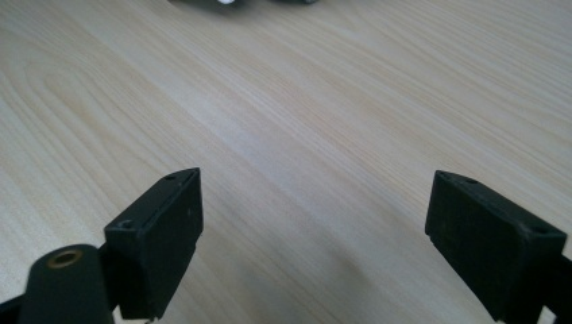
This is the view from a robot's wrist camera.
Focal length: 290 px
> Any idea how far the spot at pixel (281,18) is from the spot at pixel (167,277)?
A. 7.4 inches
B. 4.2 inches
A
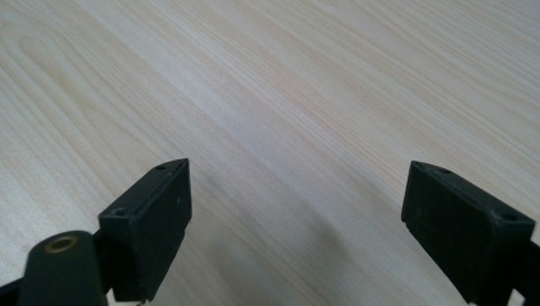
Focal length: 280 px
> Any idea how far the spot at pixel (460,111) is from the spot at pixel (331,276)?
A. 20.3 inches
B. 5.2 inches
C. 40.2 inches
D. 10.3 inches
B
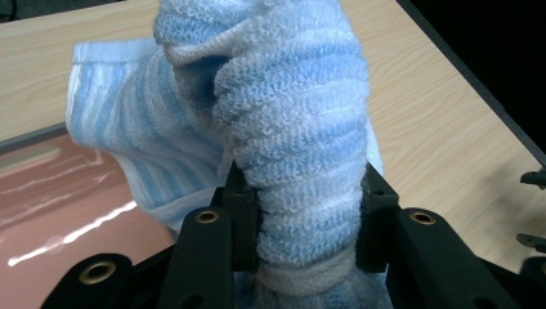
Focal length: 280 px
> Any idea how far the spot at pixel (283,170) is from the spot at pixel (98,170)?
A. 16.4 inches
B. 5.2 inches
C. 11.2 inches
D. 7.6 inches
C
